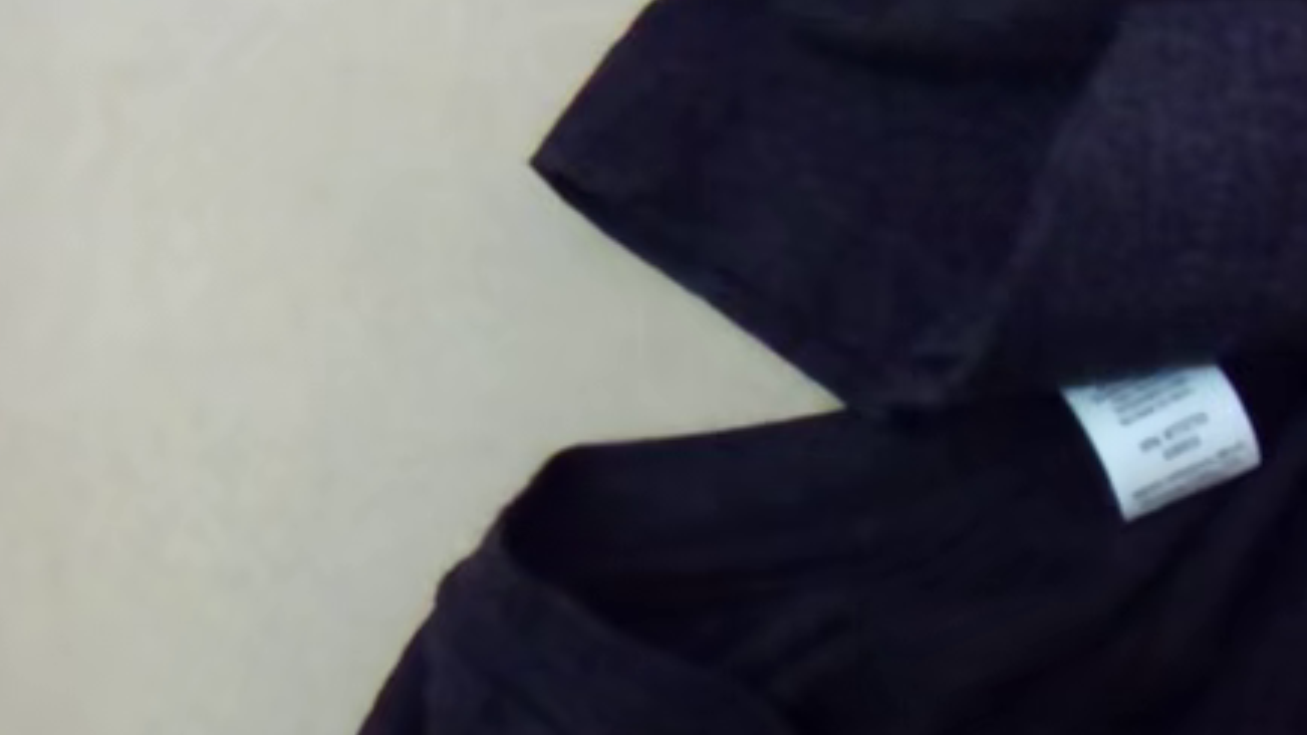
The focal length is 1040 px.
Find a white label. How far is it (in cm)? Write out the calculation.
Location: (1160, 438)
Opposite edges: (1143, 378), (1193, 495)
Apparent size = sqrt((1193 - 1143)^2 + (495 - 378)^2) = 127 px
Real size: about 1.5 cm
Depth = focal length * real size / apparent size = 1040 * 1.5 / 127 = 12.3 cm
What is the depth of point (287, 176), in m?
0.17
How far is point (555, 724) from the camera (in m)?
0.13
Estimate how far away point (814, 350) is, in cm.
13.3
